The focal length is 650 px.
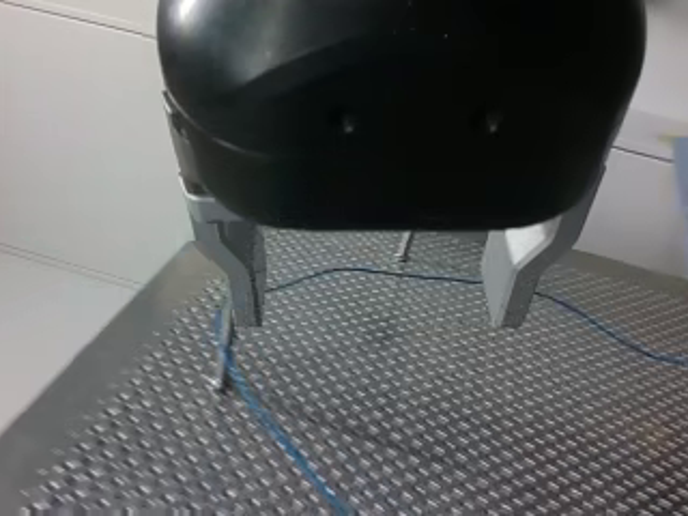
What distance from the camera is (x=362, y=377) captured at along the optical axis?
62.8cm

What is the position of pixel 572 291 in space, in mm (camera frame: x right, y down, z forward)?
(296, 43, 852)

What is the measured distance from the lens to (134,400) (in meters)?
0.546

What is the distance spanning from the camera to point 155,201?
1640 mm

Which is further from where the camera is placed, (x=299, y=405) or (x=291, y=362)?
(x=291, y=362)

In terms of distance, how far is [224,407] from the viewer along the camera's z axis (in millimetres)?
560

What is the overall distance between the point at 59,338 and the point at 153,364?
43.62 inches

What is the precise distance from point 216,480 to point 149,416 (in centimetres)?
8.5

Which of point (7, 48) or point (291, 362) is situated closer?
point (291, 362)

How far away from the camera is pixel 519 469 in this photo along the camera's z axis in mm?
566

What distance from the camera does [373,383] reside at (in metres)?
0.623

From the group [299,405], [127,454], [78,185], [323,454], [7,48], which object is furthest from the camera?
[78,185]

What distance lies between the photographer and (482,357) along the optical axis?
2.268 ft

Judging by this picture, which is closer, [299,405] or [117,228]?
[299,405]

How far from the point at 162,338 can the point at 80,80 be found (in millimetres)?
1109

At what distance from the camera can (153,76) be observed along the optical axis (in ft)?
4.831

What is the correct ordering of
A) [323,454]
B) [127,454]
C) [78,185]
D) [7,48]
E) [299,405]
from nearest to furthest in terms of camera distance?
[127,454]
[323,454]
[299,405]
[7,48]
[78,185]

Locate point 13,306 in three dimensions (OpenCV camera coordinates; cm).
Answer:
(-83.2, 12.2, 163.2)

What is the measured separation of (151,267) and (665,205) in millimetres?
1241

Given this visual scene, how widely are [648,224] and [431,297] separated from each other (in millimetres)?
815

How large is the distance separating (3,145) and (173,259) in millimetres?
1170

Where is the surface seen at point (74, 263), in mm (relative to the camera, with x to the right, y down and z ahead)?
(-745, 15, 1793)

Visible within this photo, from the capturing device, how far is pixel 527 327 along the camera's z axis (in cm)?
75.6
